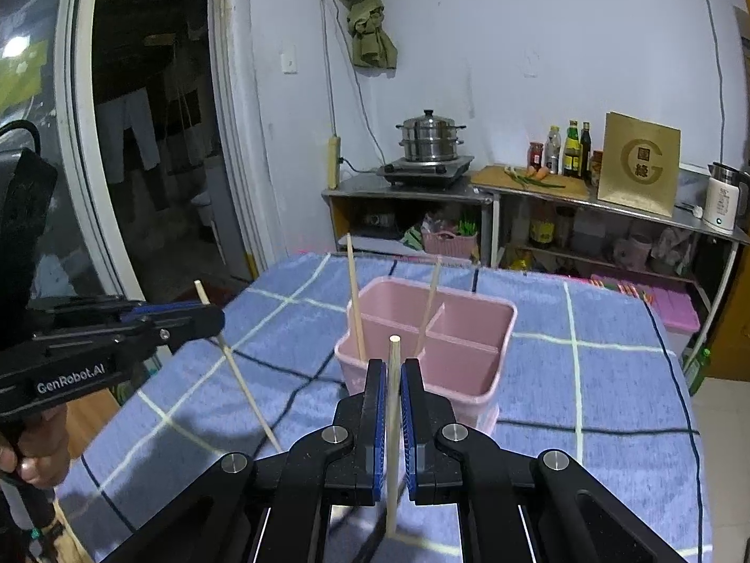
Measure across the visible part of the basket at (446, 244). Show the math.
Actual size: about 22.3 cm
Edge pixels: (422, 241), (476, 247)
Size in the image = sqrt((476 - 422)^2 + (247 - 241)^2) = 54 px
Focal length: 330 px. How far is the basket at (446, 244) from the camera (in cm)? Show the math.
Depth = focal length * actual size / size in the image = 330 * 22.3 / 54 = 136.3 cm
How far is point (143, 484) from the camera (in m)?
0.248
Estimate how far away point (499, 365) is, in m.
0.241
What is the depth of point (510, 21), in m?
1.041
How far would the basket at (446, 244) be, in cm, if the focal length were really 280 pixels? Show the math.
Depth = focal length * actual size / size in the image = 280 * 22.3 / 54 = 115.6 cm
